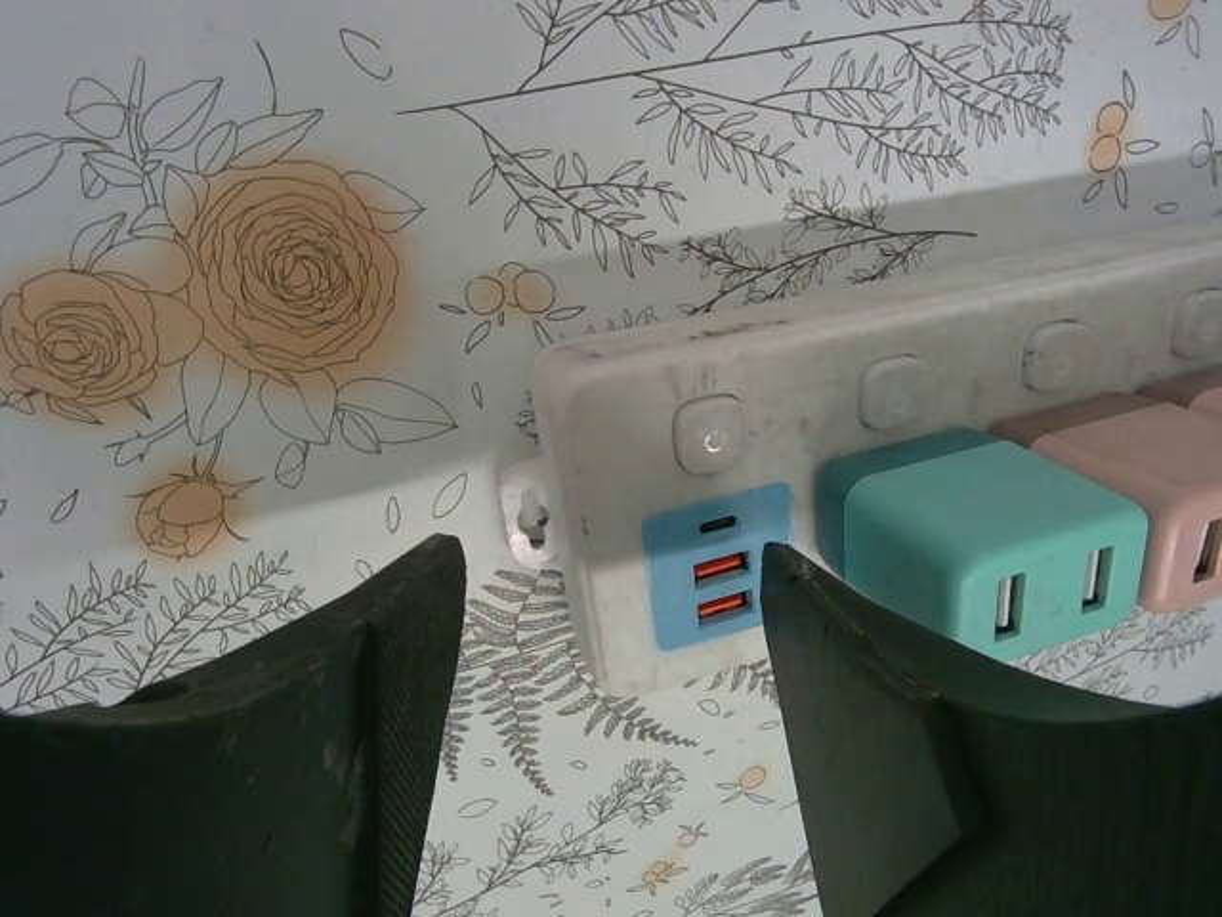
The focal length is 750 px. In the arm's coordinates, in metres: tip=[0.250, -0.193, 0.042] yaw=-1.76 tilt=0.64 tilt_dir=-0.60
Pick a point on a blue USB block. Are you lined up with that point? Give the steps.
Blue USB block: pixel (701, 545)
Where the gripper would land if lowered vertically: (604, 547)
Offset right in the image ≈ 0.022 m
Offset up in the image ≈ -0.003 m
Image right, in the arm's axes = (cos(yaw), sin(yaw)) = (cos(-1.76), sin(-1.76)) = (-0.188, -0.982)
Image up, in the arm's axes = (-sin(yaw), cos(yaw)) = (0.982, -0.188)
Move = offset right × image right + offset up × image up = 0.022 × (-0.188, -0.982) + (-0.003) × (0.982, -0.188) = (-0.007, -0.021) m
New position = tip + move = (0.250, -0.193) + (-0.007, -0.021) = (0.243, -0.214) m
Length of the move = √((-0.007)² + (-0.021)²) = 0.022 m
Lined up (within 0.02 m)? 0.022 ≥ 0.02, so no
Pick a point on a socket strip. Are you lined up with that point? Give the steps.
Socket strip: pixel (846, 371)
Where the gripper would land if lowered vertically: (604, 547)
Offset right in the image ≈ 0.052 m
Offset up in the image ≈ 0.033 m
Image right, in the arm's axes = (cos(yaw), sin(yaw)) = (cos(-1.76), sin(-1.76)) = (-0.188, -0.982)
Image up, in the arm's axes = (-sin(yaw), cos(yaw)) = (0.982, -0.188)
Move = offset right × image right + offset up × image up = 0.052 × (-0.188, -0.982) + 0.033 × (0.982, -0.188) = (0.023, -0.057) m
New position = tip + move = (0.250, -0.193) + (0.023, -0.057) = (0.273, -0.250) m
Length of the move = √(0.023² + (-0.057)²) = 0.061 m
Lined up (within 0.02 m)? 0.061 ≥ 0.02, so no
